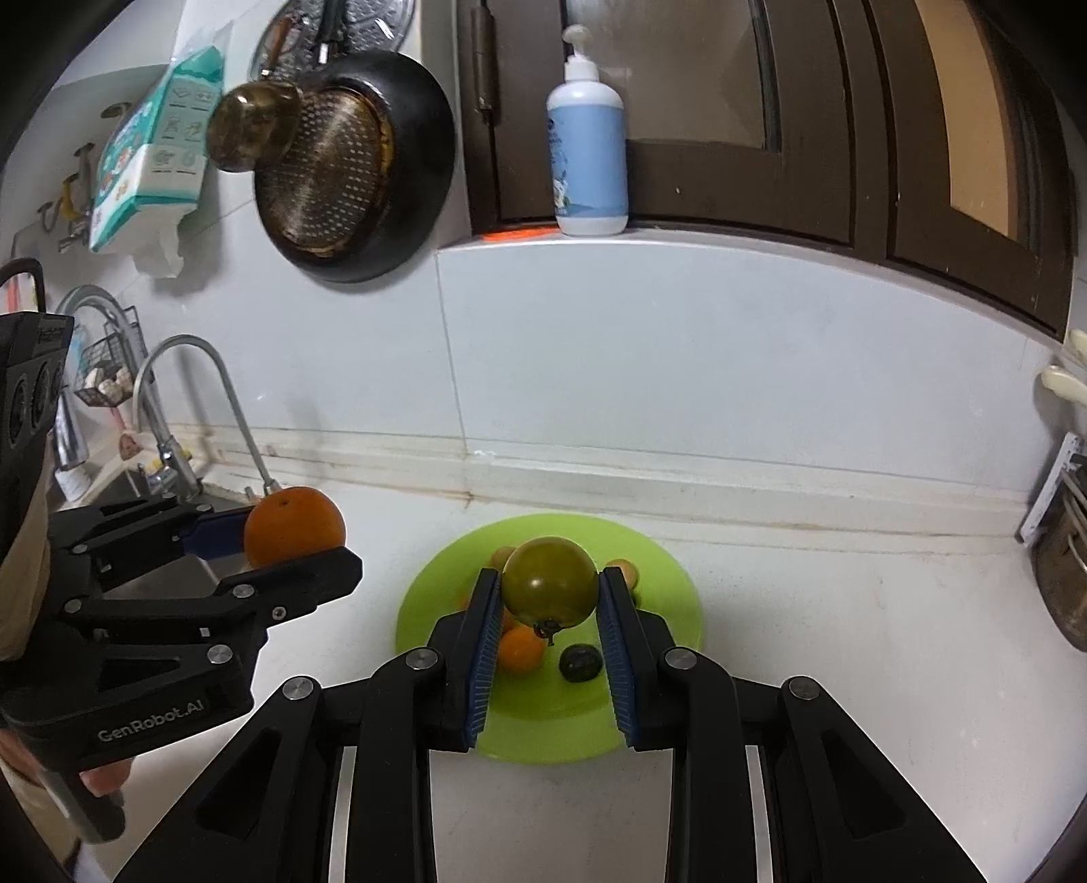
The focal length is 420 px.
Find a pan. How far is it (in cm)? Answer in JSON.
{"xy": [354, 183], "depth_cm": 24.0}
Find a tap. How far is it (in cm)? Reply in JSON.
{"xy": [232, 395], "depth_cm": 33.0}
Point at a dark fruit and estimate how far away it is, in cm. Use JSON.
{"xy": [582, 663], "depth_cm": 24.2}
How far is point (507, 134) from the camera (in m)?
0.29
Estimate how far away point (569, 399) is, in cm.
36.0
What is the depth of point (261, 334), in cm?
39.5
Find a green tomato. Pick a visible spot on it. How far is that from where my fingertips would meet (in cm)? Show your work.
Where the fingertips would meet: at (552, 582), depth ≈ 12.9 cm
Green tomato: at (550, 581), depth ≈ 10.5 cm
Ahead = object depth − fingertip depth = 10.5 − 12.9 = -2.4 cm
Right of the fingertips ≈ -0.1 cm
Down from the fingertips ≈ -0.7 cm
Distance = √(ahead² + right² + down²) = √((-2.4)² + (-0.1)² + (-0.7)²) = 2.5 cm
